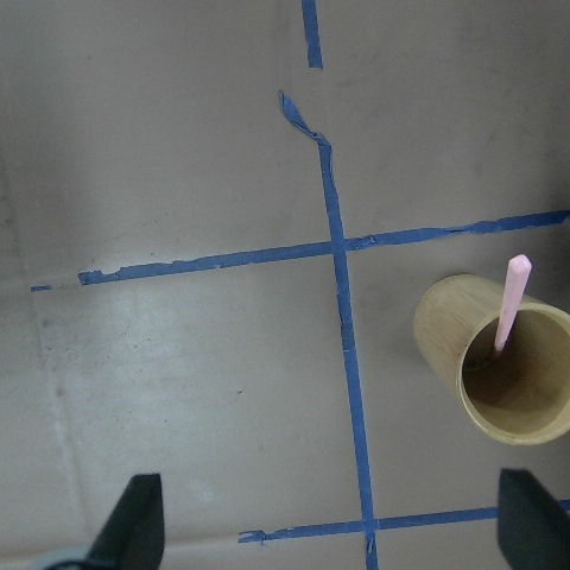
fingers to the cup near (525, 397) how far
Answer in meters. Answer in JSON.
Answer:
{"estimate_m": 0.245}
